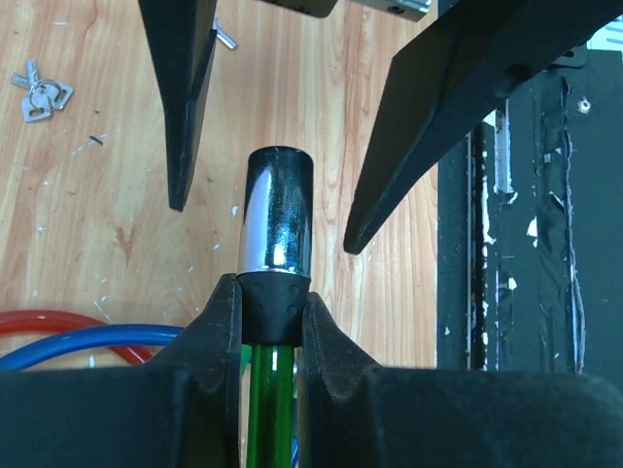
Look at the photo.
The actual distance between pixel (266, 365) and pixel (288, 110) is close to 22.6 centimeters.
From the lens, pixel (13, 401) is about 3.2 centimeters away.
Between pixel (214, 174) and pixel (266, 365), the more distant from the lens is pixel (214, 174).
Pixel (197, 289) sits 27.0 centimeters from the camera.
In the comparison between pixel (288, 110) and pixel (270, 247), the closer to the camera is pixel (270, 247).
By my estimate, pixel (44, 52) is 28.6 centimeters from the camera.
